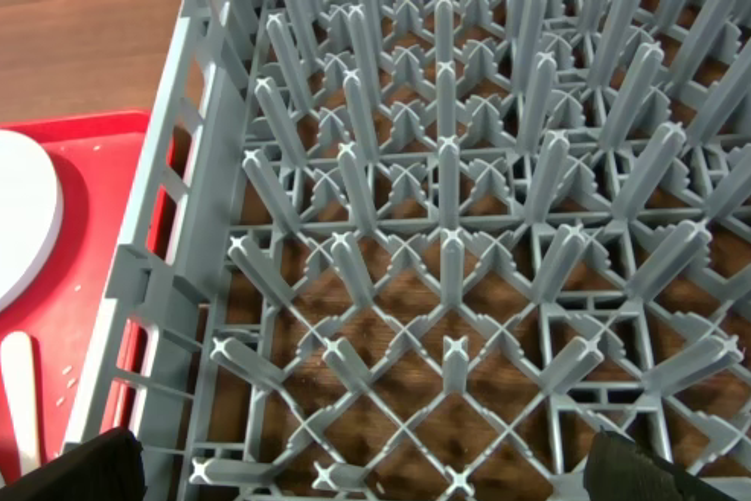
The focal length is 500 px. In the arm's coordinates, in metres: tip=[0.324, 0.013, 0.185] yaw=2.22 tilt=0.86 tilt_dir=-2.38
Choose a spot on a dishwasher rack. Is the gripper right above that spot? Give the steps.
Dishwasher rack: pixel (489, 230)
Where the gripper would land: (410, 481)
Gap right in the picture: about 0.056 m
Gap up in the picture: about 0.150 m
Picture right, in the arm's axes = (cos(yaw), sin(yaw)) = (cos(2.22), sin(2.22)) = (-0.605, 0.797)
Picture up, in the arm's axes = (-sin(yaw), cos(yaw)) = (-0.797, -0.605)
Move = gap right * picture right + gap up * picture up = 0.056 * (-0.605, 0.797) + 0.150 * (-0.797, -0.605) = (-0.153, -0.046) m
Target = tip + move = (0.324, 0.013) + (-0.153, -0.046) = (0.171, -0.033) m
Distance to move = sqrt((-0.153)^2 + (-0.046)^2) = 0.160 m
Lined up (within 0.02 m)? 0.160 >= 0.02, so no
